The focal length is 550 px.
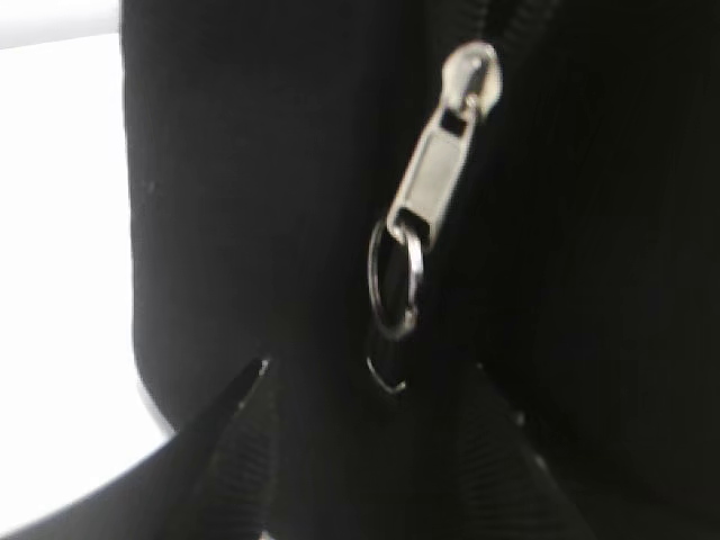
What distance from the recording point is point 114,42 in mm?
326

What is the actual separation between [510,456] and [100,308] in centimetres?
15.4

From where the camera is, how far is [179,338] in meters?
0.140

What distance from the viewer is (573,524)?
2.53 inches

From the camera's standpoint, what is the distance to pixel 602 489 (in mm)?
72

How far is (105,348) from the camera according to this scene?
0.181 meters

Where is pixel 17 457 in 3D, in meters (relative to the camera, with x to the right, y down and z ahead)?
(-0.095, 0.057, 0.154)

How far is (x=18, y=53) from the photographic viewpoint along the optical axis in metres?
0.306

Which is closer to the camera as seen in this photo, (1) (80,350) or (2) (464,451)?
(2) (464,451)

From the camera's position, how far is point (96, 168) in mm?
244

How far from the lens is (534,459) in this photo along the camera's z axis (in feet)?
0.260

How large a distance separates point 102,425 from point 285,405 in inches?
2.90

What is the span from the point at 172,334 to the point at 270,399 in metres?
0.048

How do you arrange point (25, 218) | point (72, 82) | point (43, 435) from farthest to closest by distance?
1. point (72, 82)
2. point (25, 218)
3. point (43, 435)

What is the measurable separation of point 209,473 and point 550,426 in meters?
0.053

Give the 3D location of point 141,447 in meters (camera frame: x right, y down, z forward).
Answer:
(-0.063, 0.056, 0.159)

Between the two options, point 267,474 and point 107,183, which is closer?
point 267,474

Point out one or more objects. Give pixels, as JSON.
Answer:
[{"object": "bag", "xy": [248, 203]}]
